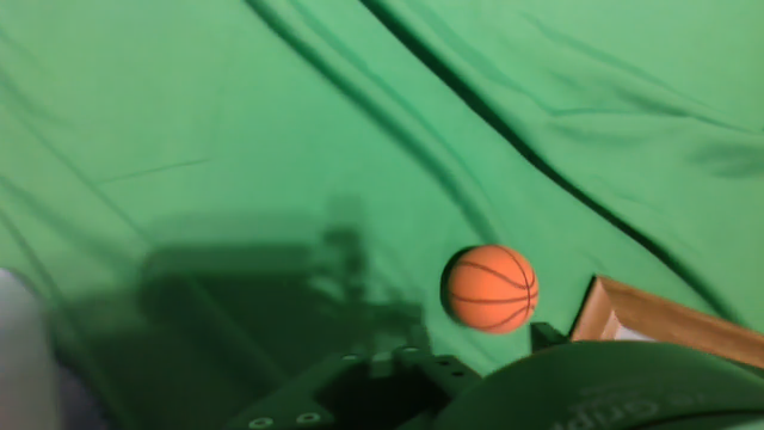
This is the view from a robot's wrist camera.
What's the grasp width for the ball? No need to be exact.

58 mm

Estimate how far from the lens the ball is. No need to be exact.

349 mm

